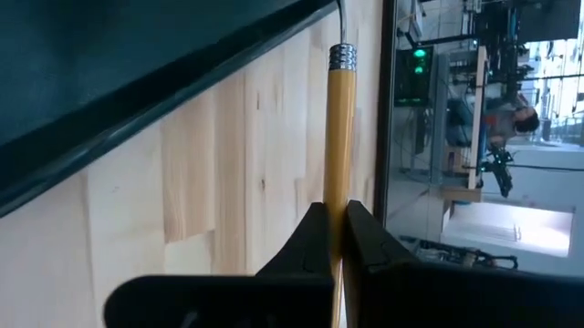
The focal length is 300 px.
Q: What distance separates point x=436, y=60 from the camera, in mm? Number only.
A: 2901
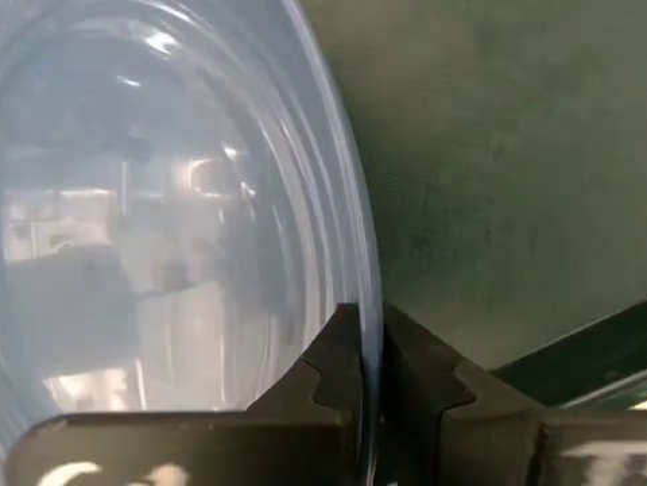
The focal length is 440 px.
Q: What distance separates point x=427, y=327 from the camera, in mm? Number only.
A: 166
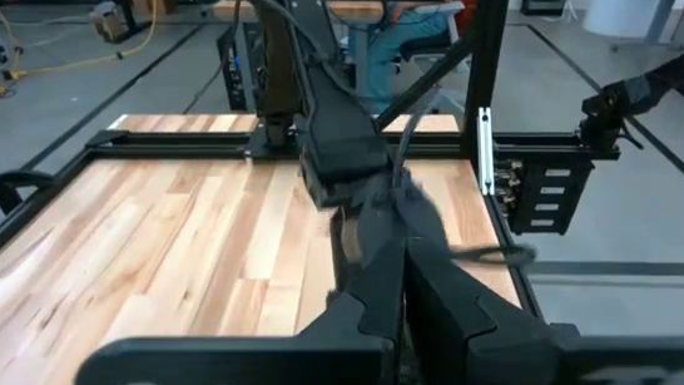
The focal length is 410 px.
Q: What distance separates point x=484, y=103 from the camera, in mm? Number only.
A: 694
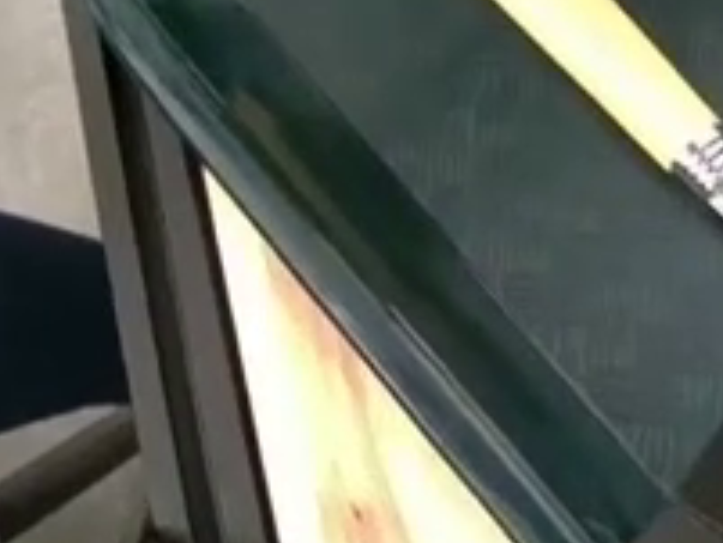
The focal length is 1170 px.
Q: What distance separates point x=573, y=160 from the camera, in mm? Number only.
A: 213
